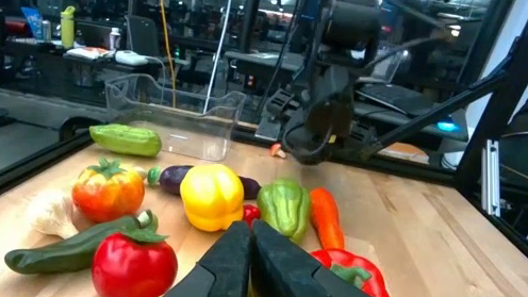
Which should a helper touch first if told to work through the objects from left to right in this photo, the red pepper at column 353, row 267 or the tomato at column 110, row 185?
The tomato
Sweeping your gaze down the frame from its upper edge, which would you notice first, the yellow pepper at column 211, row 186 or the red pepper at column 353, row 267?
The yellow pepper
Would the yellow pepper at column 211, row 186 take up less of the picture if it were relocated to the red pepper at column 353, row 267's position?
No
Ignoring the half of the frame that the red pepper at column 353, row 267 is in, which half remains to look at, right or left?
Left
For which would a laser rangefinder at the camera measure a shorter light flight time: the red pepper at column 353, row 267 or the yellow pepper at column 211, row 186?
The red pepper
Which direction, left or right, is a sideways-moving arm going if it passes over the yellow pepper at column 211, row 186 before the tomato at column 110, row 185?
Left
